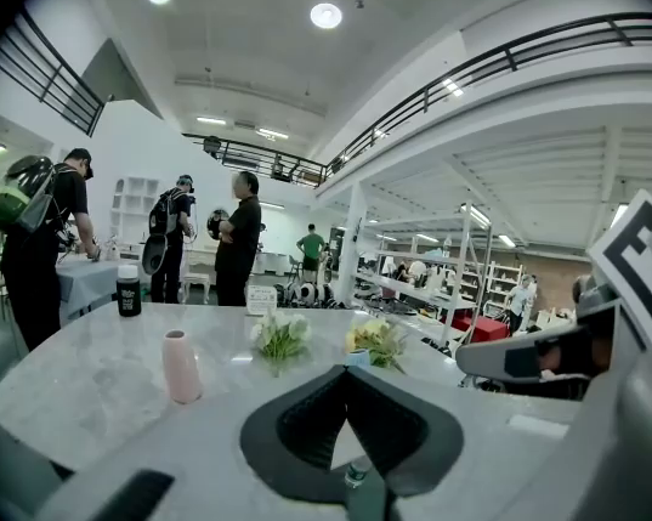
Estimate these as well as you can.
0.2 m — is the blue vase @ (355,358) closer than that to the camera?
Nope

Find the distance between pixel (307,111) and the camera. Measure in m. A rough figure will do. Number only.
5.2

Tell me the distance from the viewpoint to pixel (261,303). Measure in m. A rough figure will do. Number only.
0.7

